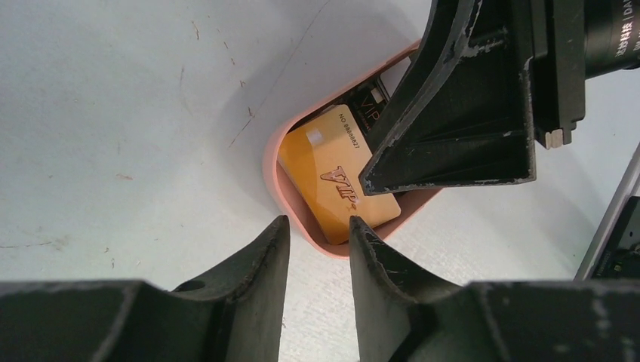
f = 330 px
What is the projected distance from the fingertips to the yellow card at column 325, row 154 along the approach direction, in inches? 2.7 inches along the approach axis.
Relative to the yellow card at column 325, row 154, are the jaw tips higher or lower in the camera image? The jaw tips are lower in the camera image.
